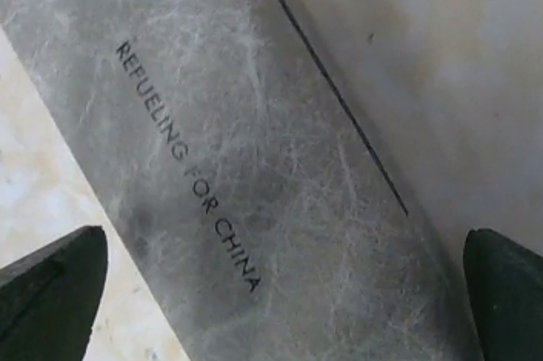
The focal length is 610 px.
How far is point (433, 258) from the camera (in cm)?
13.3
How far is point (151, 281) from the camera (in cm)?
14.9
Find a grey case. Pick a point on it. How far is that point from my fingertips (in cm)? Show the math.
Where the fingertips would meet: pixel (286, 237), depth ≈ 14.9 cm
Grey case: pixel (225, 211), depth ≈ 13.8 cm
Ahead = object depth - fingertip depth = 13.8 - 14.9 = -1.1 cm
Right of the fingertips ≈ -1.4 cm
Down from the fingertips ≈ -0.7 cm
Total distance = sqrt(ahead^2 + right^2 + down^2) = sqrt((-1.1)^2 + (-1.4)^2 + (-0.7)^2) = 1.9 cm
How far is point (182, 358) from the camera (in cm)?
20.0
